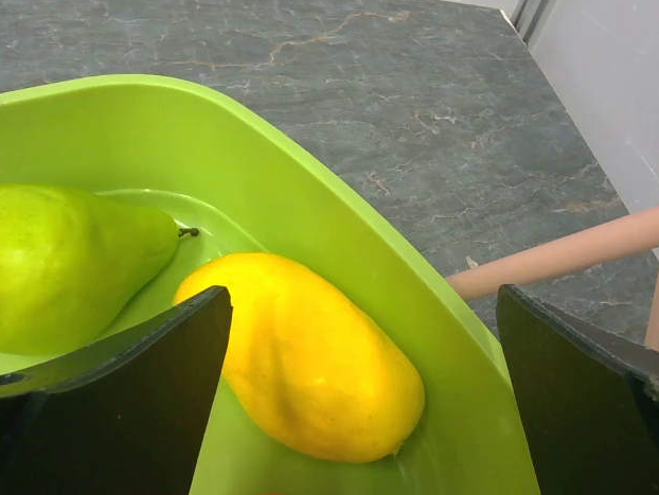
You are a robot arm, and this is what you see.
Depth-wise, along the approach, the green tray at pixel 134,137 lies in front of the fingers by 11 centimetres.
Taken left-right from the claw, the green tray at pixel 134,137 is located 12 centimetres to the left.
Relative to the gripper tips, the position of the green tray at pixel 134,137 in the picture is higher.
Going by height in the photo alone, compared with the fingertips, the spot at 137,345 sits lower.
